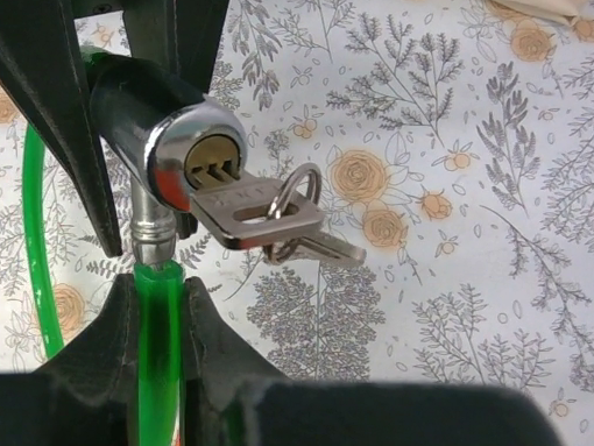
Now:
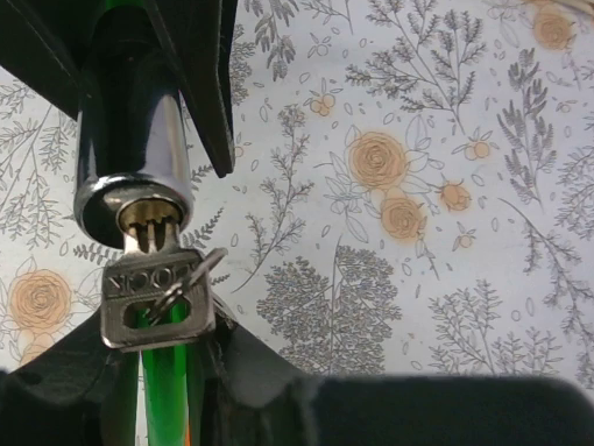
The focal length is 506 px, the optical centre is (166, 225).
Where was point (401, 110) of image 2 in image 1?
[380, 128]
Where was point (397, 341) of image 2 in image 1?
[382, 344]
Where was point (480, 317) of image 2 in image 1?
[465, 320]
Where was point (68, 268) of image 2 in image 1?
[82, 282]
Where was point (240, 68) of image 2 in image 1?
[229, 101]
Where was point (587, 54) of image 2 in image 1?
[569, 62]
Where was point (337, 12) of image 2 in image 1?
[317, 45]
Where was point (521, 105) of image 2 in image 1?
[501, 116]
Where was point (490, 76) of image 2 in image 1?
[468, 91]
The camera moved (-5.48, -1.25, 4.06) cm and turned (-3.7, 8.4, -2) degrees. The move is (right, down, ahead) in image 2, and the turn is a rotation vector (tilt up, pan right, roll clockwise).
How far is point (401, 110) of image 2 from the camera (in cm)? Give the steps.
Match in image 1: (380, 128)
Lens distortion: small
Without the rotation = (380, 128) rotated by (3.7, -8.4, 2) degrees = (303, 105)
Parallax in x = 303 - 401 = -98 px
Pixels from centre = 303 - 166 = 137 px
Depth = (focal length * move right - pixels from centre * move ahead) / parallax = (506 * (-5.48) - 137 * 4.06) / (-98) = (-2772.88 - 556.22) / (-98) = -3329.1 / (-98) = 34.0 cm
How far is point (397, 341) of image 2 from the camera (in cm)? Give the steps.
Match in image 1: (382, 344)
Lens distortion: small
Without the rotation = (382, 344) rotated by (3.7, -8.4, 2) degrees = (293, 311)
Parallax in x = 293 - 397 = -104 px
Pixels from centre = 293 - 166 = 127 px
Depth = (focal length * move right - pixels from centre * move ahead) / parallax = (506 * (-5.48) - 127 * 4.06) / (-104) = (-2772.88 - 515.62) / (-104) = -3288.5 / (-104) = 31.6 cm
